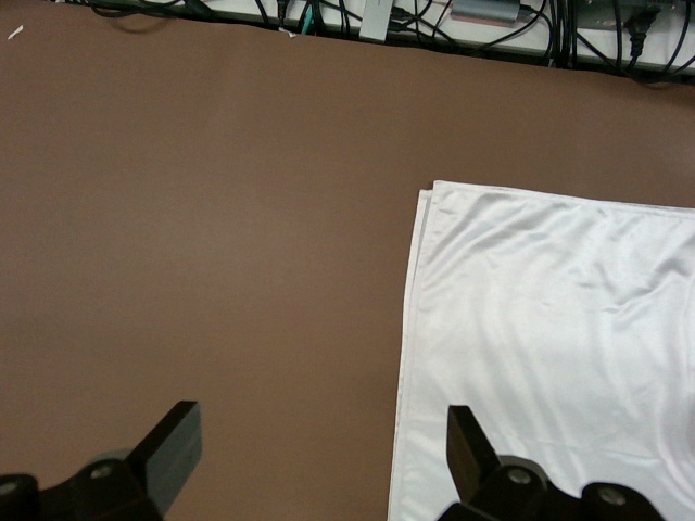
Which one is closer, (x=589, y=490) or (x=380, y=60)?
(x=589, y=490)

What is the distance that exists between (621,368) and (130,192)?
0.743 metres

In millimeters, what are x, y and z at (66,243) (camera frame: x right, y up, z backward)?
(-415, 31, -610)

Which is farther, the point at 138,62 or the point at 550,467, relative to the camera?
the point at 138,62

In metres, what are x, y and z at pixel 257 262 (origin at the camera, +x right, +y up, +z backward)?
(-0.133, 0.004, -0.603)

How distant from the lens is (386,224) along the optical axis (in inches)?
23.66

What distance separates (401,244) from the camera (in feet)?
1.966

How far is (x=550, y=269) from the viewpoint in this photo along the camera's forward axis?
59.1cm

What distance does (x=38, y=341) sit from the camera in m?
0.603

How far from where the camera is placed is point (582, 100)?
60.3cm

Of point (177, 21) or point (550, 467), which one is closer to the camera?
point (550, 467)

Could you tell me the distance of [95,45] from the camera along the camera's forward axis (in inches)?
24.61

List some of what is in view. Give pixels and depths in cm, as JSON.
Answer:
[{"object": "cloth", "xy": [565, 326], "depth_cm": 58.7}]

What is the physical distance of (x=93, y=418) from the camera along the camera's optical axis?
59.6 centimetres

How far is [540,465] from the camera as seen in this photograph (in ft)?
1.895

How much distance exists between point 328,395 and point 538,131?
1.578 ft

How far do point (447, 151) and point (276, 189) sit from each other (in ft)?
0.829

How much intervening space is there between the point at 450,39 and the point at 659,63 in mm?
304
